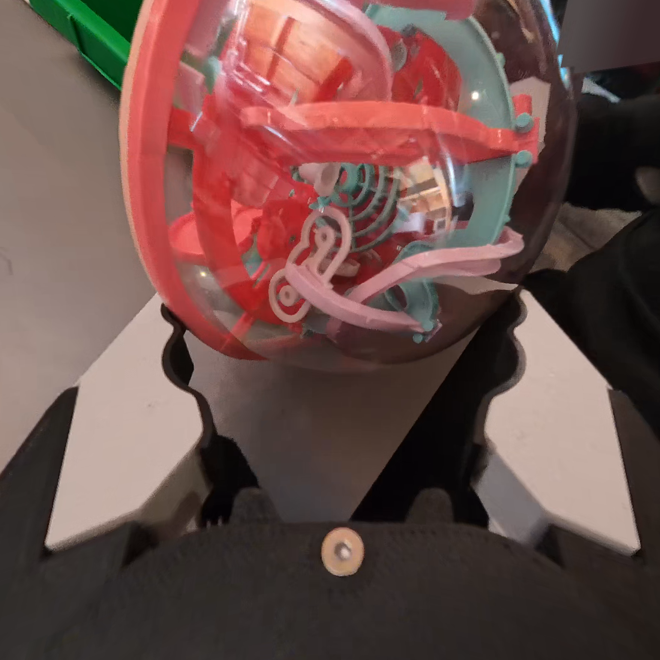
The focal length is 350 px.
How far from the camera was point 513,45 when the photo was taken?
8.7 cm

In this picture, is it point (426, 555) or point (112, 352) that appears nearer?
point (426, 555)

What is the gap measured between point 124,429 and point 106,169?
9.01 inches

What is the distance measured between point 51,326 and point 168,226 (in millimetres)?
133

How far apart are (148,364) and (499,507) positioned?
86 mm

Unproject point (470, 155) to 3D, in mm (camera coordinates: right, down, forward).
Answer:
(37, -46, 87)

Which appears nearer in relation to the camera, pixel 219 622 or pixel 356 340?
pixel 219 622

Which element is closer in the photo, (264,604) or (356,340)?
(264,604)

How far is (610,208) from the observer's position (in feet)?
1.178

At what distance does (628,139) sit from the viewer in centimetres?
30.1

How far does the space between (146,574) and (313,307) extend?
66mm

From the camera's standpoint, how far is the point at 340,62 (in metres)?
0.080

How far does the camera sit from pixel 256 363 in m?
0.193

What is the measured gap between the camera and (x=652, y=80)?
1.388 metres

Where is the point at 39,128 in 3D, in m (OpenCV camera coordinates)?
(-0.194, -0.136, 0.233)

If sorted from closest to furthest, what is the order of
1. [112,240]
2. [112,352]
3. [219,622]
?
[219,622]
[112,352]
[112,240]

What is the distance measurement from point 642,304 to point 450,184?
16.5 centimetres

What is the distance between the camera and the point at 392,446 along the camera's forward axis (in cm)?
18.9

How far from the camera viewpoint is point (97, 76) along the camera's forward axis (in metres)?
0.273

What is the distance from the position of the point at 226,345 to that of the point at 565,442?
0.092 m

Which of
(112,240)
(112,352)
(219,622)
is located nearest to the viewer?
(219,622)

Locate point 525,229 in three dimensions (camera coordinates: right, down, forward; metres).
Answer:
(0.059, -0.030, 0.100)

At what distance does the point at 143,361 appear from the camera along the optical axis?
0.091 metres
